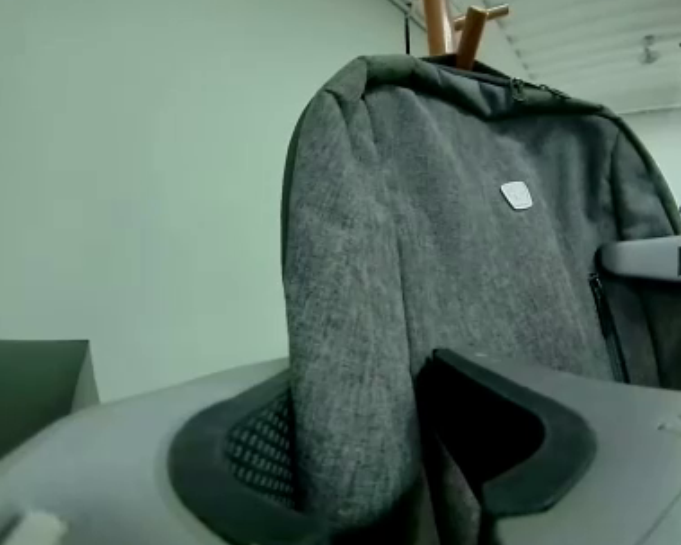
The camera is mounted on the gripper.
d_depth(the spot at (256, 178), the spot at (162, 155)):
0.171 metres.
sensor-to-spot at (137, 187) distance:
0.580 metres.
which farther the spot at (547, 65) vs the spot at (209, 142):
The spot at (547, 65).
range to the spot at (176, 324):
0.654 metres.
